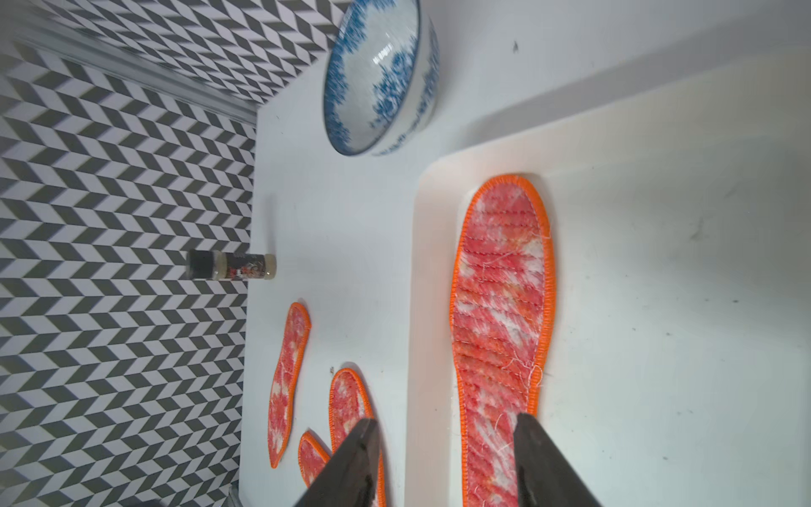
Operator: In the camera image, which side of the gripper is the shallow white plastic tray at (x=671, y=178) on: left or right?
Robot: Right
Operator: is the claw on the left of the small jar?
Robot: No
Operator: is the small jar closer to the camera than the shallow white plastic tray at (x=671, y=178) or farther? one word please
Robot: Farther
